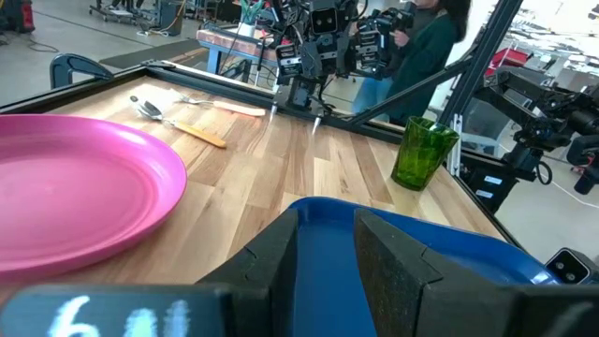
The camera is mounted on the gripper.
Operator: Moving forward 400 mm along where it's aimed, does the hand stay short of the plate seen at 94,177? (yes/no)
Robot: No.
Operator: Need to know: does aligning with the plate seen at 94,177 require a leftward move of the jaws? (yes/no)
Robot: Yes.
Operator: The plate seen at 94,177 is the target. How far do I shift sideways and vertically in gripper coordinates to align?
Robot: 249 mm to the left, then 69 mm down.
